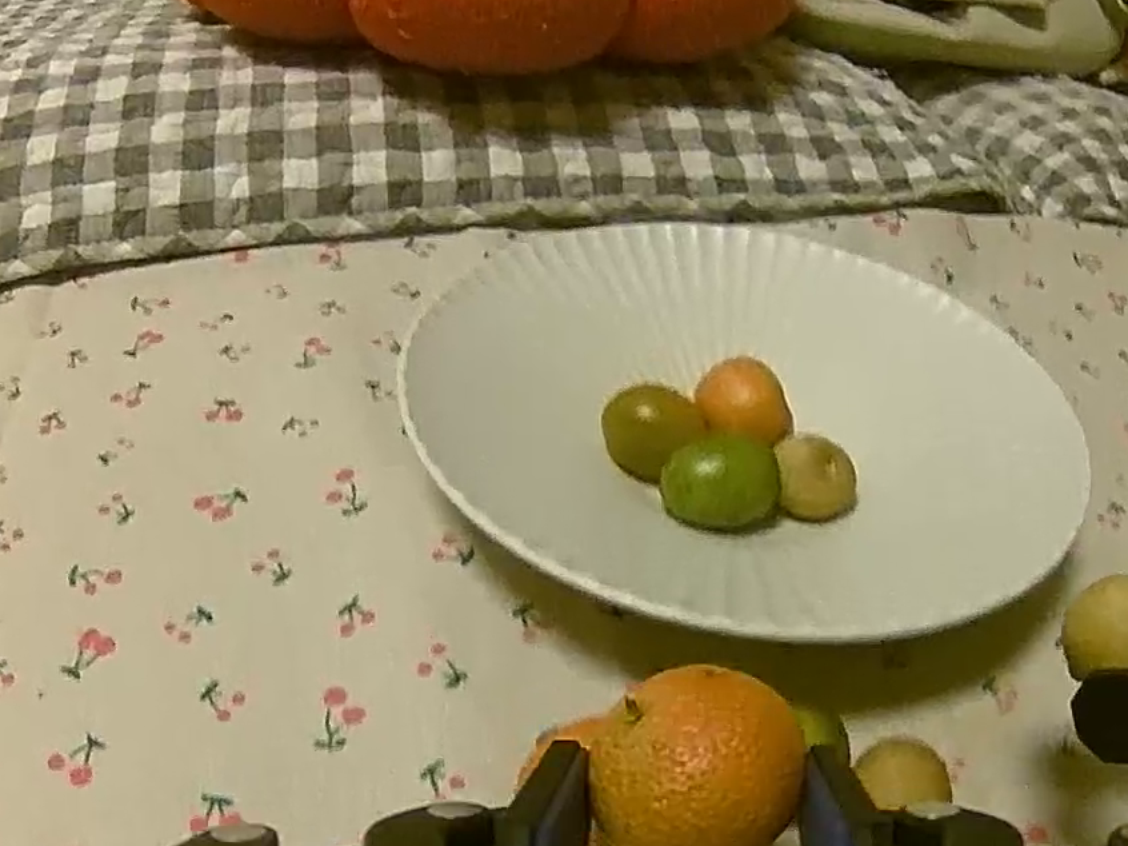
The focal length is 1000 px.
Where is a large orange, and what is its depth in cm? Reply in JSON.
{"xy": [698, 758], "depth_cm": 14.0}
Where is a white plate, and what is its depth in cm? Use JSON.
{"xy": [964, 439], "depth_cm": 32.2}
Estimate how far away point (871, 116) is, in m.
0.519
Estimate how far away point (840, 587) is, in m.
0.261
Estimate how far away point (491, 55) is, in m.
0.403
